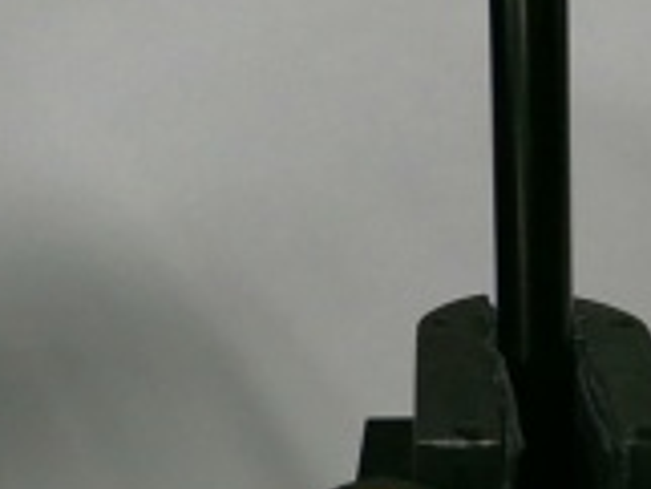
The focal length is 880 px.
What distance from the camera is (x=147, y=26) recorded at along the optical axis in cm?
38.1

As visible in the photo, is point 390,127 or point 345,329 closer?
point 345,329

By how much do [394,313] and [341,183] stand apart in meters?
0.06

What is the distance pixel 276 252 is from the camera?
0.26 meters

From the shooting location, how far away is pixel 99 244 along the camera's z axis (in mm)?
276

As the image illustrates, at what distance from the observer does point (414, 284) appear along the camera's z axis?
0.24m

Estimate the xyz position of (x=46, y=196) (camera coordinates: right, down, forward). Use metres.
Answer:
(-0.088, -0.015, 0.300)

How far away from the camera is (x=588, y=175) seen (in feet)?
0.84

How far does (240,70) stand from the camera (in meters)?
0.34

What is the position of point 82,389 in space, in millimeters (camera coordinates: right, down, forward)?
(-61, 37, 231)

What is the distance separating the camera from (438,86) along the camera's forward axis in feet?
1.01

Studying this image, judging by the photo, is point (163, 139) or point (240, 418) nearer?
point (240, 418)

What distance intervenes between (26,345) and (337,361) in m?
0.09

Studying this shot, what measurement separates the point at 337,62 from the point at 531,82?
0.26 metres

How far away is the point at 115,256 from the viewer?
0.27 m

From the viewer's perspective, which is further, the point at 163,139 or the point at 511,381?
the point at 163,139

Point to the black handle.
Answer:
[527, 200]
